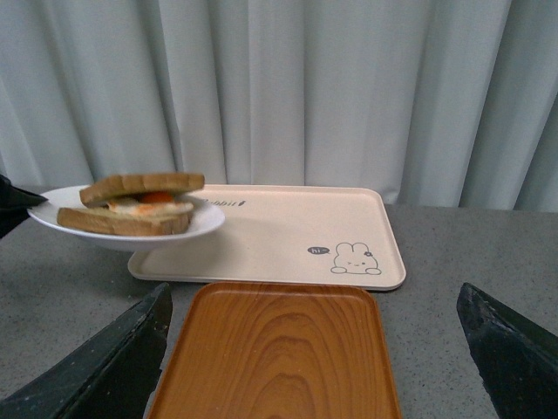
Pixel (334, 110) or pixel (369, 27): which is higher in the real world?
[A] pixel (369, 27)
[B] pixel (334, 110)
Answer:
[A]
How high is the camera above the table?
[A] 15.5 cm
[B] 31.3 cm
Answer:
[B]
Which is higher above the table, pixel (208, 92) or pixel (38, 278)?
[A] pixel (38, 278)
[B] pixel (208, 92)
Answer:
[B]
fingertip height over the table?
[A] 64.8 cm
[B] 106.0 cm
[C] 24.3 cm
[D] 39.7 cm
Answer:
[C]
